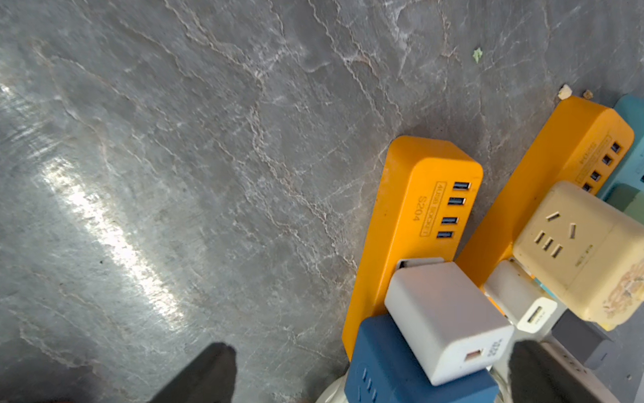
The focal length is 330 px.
What distance is the spot at (23, 217) from the camera at, in cm? Leave out the unit.
Answer: 16.8
How far apart, point to point, are the spot at (544, 13) and the spot at (217, 159), in cm? Leave out the unit.
Answer: 20.4
Nearer to camera: the spot at (154, 50), or the spot at (217, 159)?
Answer: spot at (154, 50)
